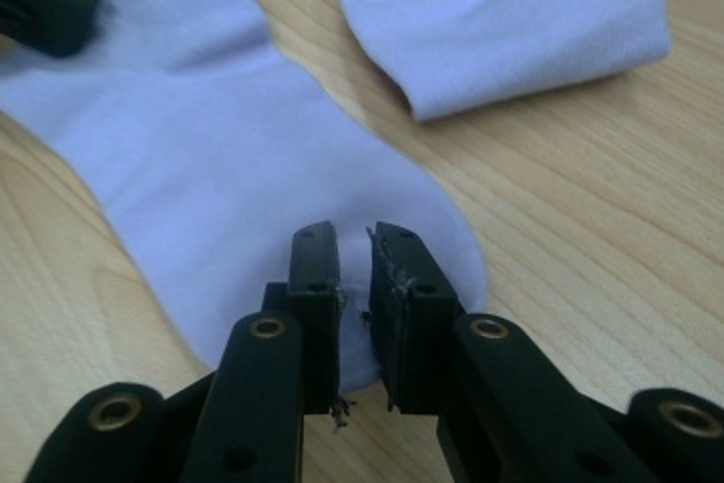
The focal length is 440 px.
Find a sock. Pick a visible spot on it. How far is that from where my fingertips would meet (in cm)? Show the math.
Where the fingertips would meet: pixel (343, 266), depth: about 11.2 cm
Sock: pixel (216, 151), depth: about 14.1 cm
Ahead = object depth - fingertip depth = 14.1 - 11.2 = 2.9 cm
Right of the fingertips: about -3.9 cm
Down from the fingertips: about -3.5 cm
Distance = sqrt(ahead^2 + right^2 + down^2) = sqrt(2.9^2 + (-3.9)^2 + (-3.5)^2) = 6.0 cm
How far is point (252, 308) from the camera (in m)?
0.101
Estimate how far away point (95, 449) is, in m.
0.052
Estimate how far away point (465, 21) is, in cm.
13.9
